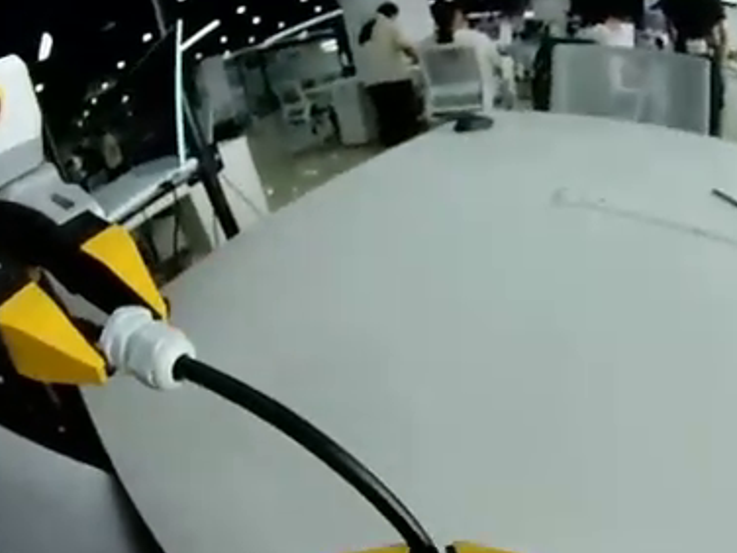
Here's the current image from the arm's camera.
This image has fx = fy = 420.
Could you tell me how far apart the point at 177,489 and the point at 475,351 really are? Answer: Approximately 25.9 cm
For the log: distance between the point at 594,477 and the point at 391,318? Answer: Approximately 22.7 cm
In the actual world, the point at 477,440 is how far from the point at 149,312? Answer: Approximately 20.6 cm
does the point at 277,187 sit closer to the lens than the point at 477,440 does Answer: Nope
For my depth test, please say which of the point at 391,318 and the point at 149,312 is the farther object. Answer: The point at 391,318
